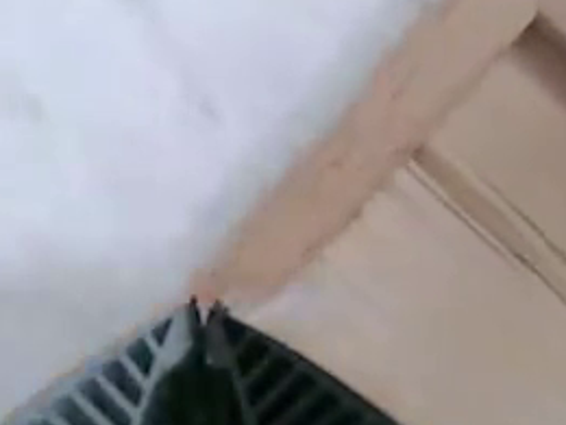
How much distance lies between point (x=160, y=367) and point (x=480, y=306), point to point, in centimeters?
Roughly 5.3 centimeters
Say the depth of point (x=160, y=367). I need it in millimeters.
Roughly 115 millimeters
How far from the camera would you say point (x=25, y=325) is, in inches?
Roughly 5.5 inches
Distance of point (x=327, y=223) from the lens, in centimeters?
Roughly 14.1 centimeters
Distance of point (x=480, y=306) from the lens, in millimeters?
Roughly 145 millimeters
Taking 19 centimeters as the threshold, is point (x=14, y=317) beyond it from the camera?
No
